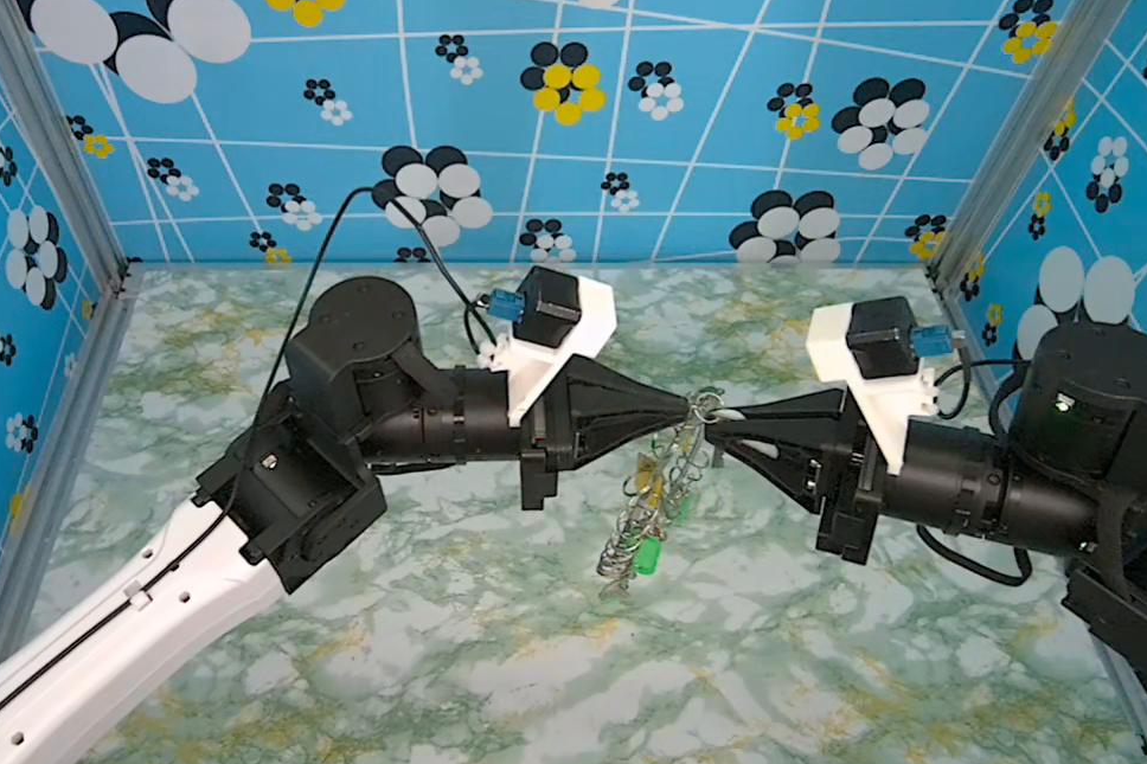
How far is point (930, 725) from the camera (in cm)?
83.8
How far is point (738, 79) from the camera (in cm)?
103.9
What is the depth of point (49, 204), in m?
1.109
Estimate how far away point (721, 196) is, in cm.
117.4
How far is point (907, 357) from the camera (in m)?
0.418
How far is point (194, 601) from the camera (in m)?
0.441
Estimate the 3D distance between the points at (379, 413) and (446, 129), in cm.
69.7
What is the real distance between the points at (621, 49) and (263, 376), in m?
0.592
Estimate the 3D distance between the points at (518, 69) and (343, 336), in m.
0.683
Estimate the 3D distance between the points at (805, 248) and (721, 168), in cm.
20.0
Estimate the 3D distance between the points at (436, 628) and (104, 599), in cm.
51.0
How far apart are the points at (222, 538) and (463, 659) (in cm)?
49.3
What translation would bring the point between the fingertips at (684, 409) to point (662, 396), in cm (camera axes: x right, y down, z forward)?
-1.5, -0.8, -0.9
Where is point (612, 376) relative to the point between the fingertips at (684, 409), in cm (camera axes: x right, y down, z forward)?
-4.5, -2.0, -1.2
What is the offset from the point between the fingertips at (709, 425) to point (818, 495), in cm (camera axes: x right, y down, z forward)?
5.3, 3.7, -3.4
